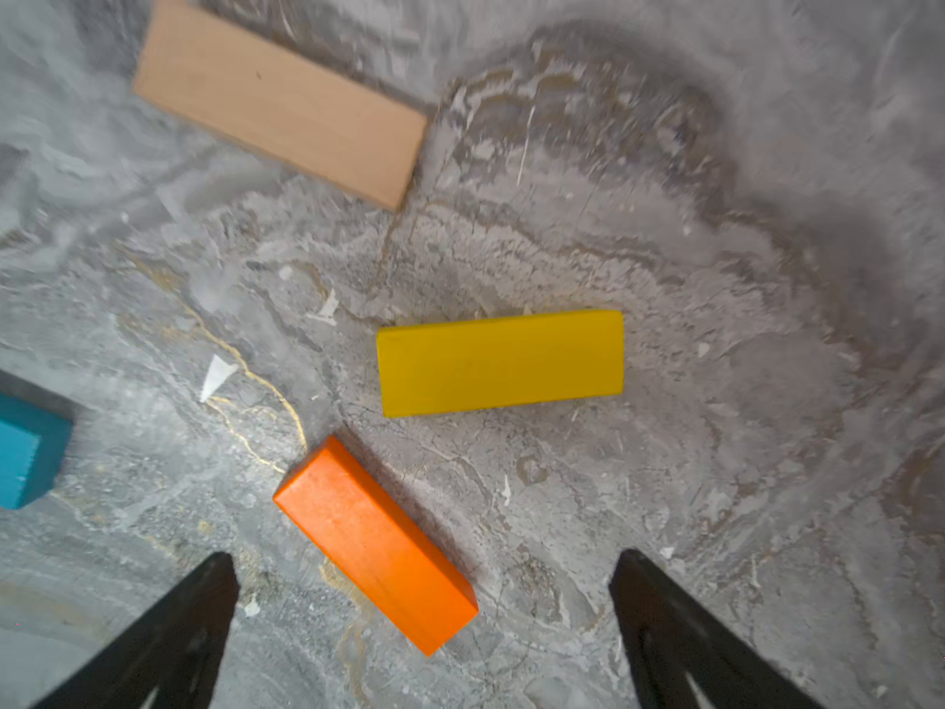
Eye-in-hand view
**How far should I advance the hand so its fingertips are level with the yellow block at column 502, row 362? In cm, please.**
6.7 cm.

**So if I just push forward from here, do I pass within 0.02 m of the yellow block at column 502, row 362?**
No.

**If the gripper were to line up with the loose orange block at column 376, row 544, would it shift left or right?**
Left.

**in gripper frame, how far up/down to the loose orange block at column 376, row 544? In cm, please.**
Down 4.4 cm.

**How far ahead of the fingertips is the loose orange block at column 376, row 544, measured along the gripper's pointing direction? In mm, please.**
43 mm.

